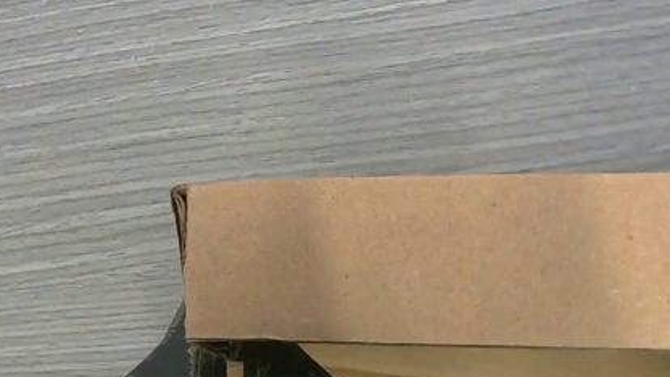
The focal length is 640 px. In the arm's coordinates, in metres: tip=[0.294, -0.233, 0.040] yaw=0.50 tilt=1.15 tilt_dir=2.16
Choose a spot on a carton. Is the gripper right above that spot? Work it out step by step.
Carton: pixel (533, 289)
Spot straight below the gripper: (233, 312)
Offset right in the image ≈ 0.052 m
Offset up in the image ≈ -0.007 m, ignoring height (the point only appears above the landing spot because of the viewpoint)
Image right, in the arm's axes = (cos(yaw), sin(yaw)) = (cos(0.50), sin(0.50)) = (0.878, 0.479)
Image up, in the arm's axes = (-sin(yaw), cos(yaw)) = (-0.479, 0.878)
Move = offset right · image right + offset up · image up = 0.052 · (0.878, 0.479) + (-0.007) · (-0.479, 0.878) = (0.049, 0.019) m
Target = tip + move = (0.294, -0.233) + (0.049, 0.019) = (0.343, -0.214) m
Distance to move = √(0.049² + 0.019²) = 0.053 m
Lined up (within 0.02 m)? 0.053 ≥ 0.02, so no
